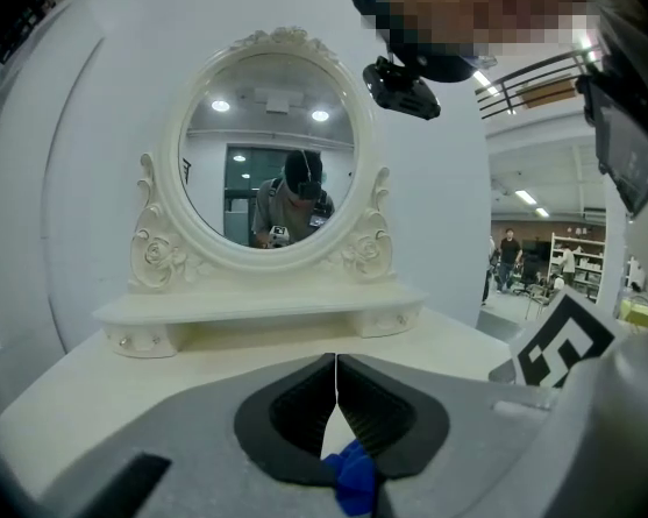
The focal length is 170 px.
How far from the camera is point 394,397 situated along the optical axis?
0.06m

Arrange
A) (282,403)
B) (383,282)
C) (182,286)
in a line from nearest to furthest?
1. (282,403)
2. (182,286)
3. (383,282)

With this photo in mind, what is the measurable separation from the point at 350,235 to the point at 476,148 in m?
0.85

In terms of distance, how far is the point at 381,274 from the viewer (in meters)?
0.48

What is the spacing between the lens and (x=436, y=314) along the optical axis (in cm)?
46.6

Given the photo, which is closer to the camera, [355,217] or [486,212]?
[355,217]

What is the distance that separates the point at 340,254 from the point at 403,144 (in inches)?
16.33

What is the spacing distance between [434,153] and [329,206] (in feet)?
1.56

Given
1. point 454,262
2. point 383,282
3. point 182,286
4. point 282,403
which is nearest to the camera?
point 282,403

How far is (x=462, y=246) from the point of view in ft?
2.08

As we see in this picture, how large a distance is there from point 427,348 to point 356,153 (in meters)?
0.51

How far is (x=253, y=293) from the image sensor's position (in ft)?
1.27

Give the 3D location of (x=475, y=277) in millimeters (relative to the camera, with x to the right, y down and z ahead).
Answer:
(745, 84, 697)

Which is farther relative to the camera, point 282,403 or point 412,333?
point 412,333

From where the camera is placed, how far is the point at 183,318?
0.25 m

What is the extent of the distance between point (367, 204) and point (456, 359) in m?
0.41

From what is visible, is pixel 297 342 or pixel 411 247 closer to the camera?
pixel 297 342

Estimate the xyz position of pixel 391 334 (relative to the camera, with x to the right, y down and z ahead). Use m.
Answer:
(0.156, 0.176, 0.370)

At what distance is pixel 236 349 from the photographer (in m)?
0.31

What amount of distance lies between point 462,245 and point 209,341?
92.9 centimetres

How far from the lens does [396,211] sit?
51.0 centimetres

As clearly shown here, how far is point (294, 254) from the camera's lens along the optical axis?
399 mm

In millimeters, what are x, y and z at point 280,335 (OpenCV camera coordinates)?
(-98, 172, 371)
